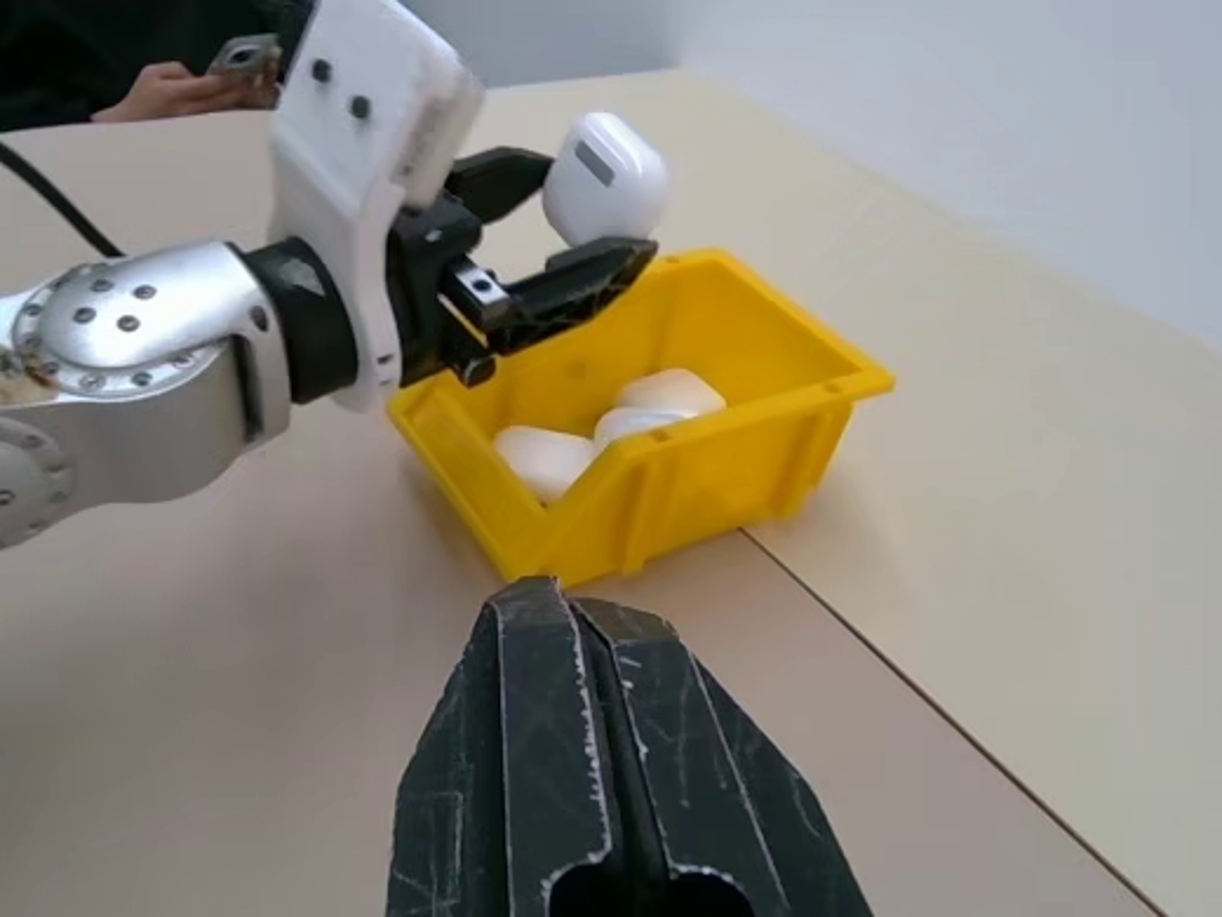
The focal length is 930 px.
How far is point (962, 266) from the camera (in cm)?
62.1
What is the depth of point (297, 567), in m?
0.358
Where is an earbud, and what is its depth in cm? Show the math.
Pixel: (607, 186)
Endpoints: (555, 159), (662, 218)
Size in pixels = √((662 - 555)² + (218 - 159)²) = 122 px
True size ≈ 4.3 cm
Distance from the camera = focal length · true size / size in pixels = 930 · 4.3 / 122 = 32.8 cm
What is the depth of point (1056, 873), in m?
0.303
